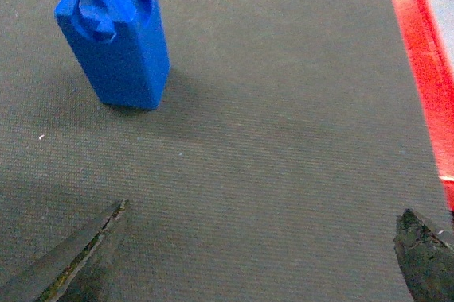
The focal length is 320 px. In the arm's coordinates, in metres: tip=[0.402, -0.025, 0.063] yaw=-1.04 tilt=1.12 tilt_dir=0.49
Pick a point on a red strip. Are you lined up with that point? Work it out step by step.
Red strip: at (426, 52)
Going straight down, the gripper lands at: (235, 268)
Error right in the picture: about 0.179 m
Error up in the picture: about 0.194 m
Picture right, in the arm's axes = (cos(yaw), sin(yaw)) = (cos(-1.04), sin(-1.04)) = (0.506, -0.862)
Picture up, in the arm's axes = (-sin(yaw), cos(yaw)) = (0.862, 0.506)
Move = error right * picture right + error up * picture up = 0.179 * (0.506, -0.862) + 0.194 * (0.862, 0.506) = (0.258, -0.056) m
Target = tip + move = (0.402, -0.025) + (0.258, -0.056) = (0.660, -0.081) m
Distance to move = sqrt(0.258^2 + (-0.056)^2) = 0.264 m
Lined up (within 0.02 m)? 0.264 >= 0.02, so no
